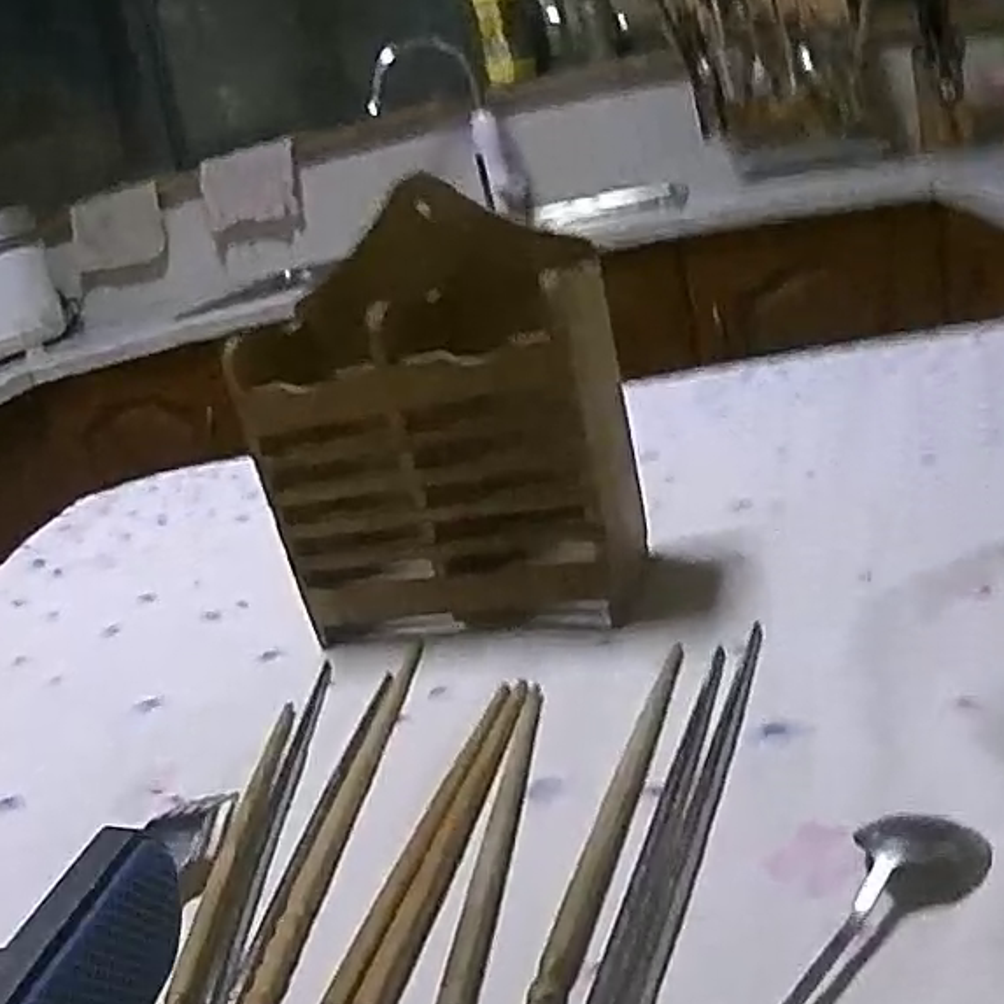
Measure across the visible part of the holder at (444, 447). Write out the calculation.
Physical size ≈ 19.0 cm
Opposite edges: (390, 193), (468, 629)
Size in pixels = √((468 − 390)² + (629 − 193)²) = 443 px
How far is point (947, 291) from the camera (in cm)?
140.7
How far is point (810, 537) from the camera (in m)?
0.456
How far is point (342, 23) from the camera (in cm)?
199.0
